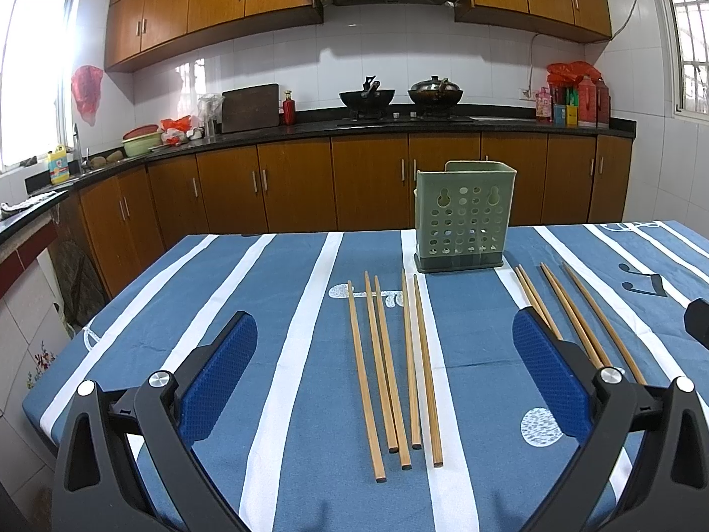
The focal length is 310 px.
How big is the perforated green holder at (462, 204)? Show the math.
Physical size ≈ 15.6 cm
Opposite edges: (465, 161), (465, 269)
Size in pixels = 269 − 161 = 108 px
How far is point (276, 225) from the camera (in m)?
1.588
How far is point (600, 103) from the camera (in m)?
1.639
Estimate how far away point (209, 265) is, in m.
0.450
